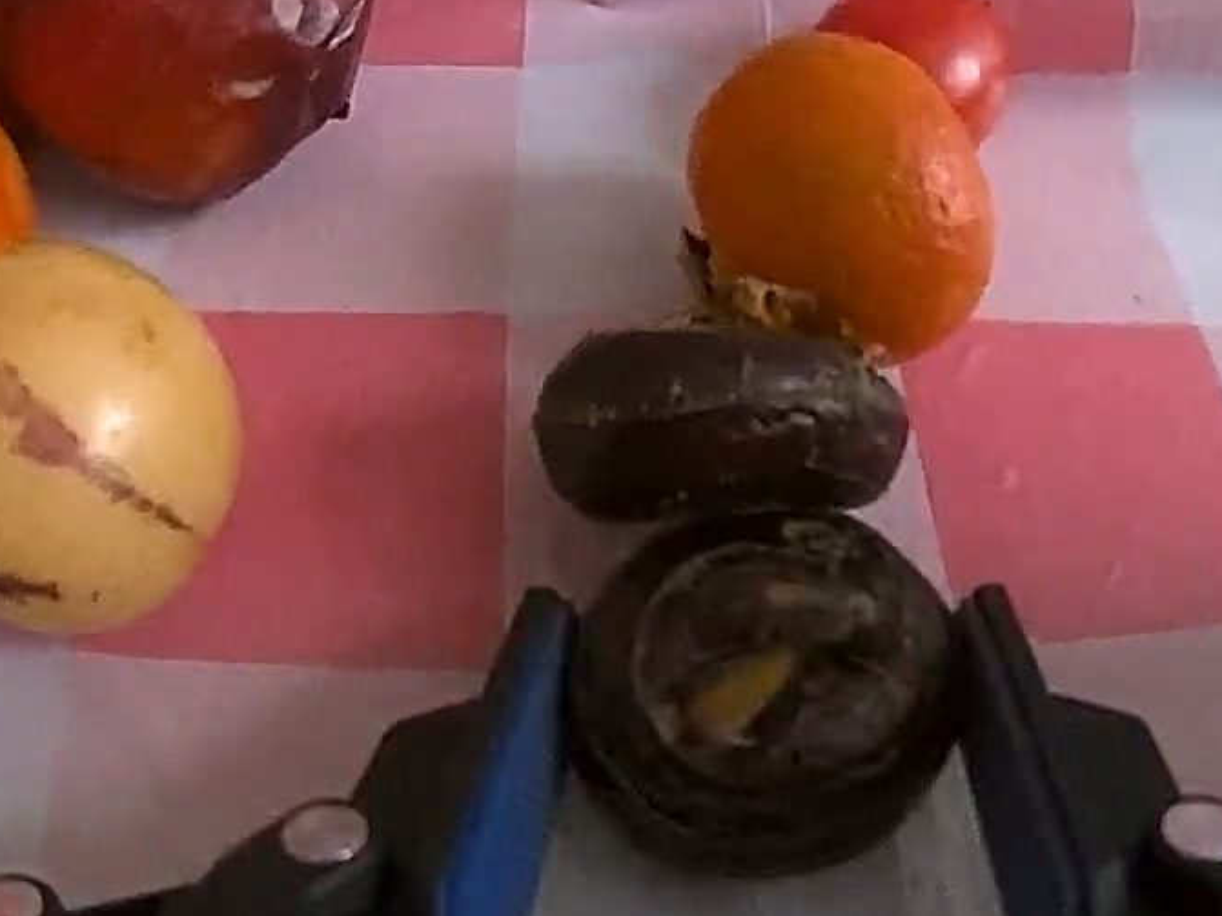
From the image, the width of the big orange at <844, 195> is estimated at 42 mm.
The scene depth at the dark red pomegranate at <186, 4> is 133 mm.
Of the pale yellow pepino melon at <57, 437> and the big orange at <844, 195>, the camera is closer to the pale yellow pepino melon.
